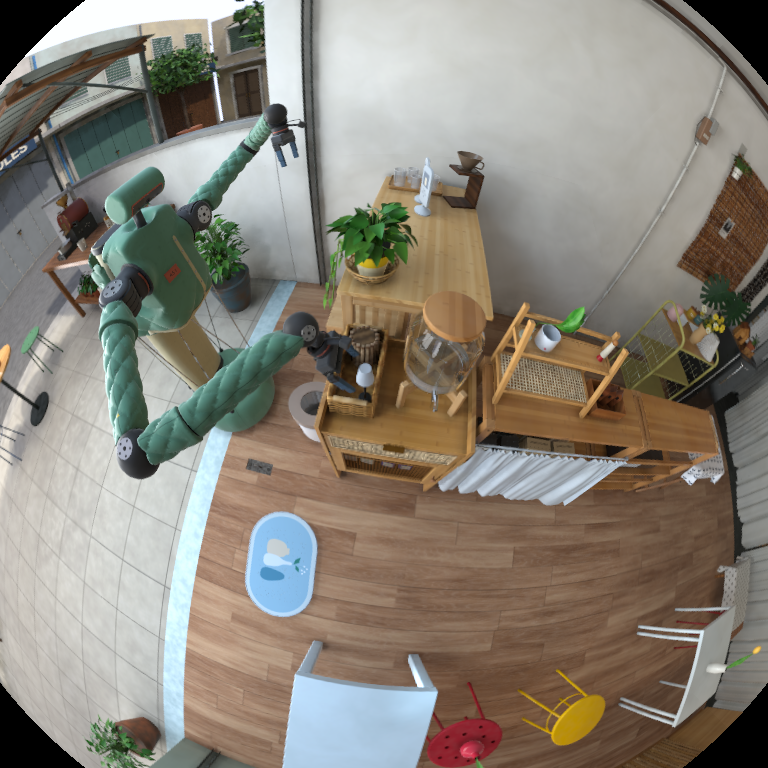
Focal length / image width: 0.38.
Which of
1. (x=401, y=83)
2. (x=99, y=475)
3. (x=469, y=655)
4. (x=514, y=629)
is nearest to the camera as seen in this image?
(x=401, y=83)

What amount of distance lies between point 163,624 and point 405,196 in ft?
9.360

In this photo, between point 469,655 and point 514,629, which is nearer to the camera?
point 469,655

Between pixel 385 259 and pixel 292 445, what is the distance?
122.0cm

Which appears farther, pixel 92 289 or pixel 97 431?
pixel 92 289

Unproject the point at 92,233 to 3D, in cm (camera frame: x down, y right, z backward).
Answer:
(-144.5, -279.9, -153.0)

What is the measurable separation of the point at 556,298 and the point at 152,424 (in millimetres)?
2533

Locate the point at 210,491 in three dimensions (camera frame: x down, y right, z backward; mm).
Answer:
(643, -1037, -1461)

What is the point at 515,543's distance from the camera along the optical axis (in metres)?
1.424

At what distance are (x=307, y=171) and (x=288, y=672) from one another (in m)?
2.938

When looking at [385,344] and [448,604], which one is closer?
[385,344]

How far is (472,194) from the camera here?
124.9 cm

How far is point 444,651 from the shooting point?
1102 mm

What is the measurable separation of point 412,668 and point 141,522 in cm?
180.9

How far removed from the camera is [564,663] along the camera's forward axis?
98.3 centimetres

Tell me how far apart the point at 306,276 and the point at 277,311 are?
39.5 cm

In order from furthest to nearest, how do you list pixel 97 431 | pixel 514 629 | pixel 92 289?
pixel 92 289 > pixel 97 431 > pixel 514 629

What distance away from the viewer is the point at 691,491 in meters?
1.526

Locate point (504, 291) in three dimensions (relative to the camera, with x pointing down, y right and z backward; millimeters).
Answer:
(-721, 939, -2077)

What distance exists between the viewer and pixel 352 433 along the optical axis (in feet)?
3.001

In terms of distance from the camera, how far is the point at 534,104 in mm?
869

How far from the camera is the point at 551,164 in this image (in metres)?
1.145

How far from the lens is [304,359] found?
1.948m
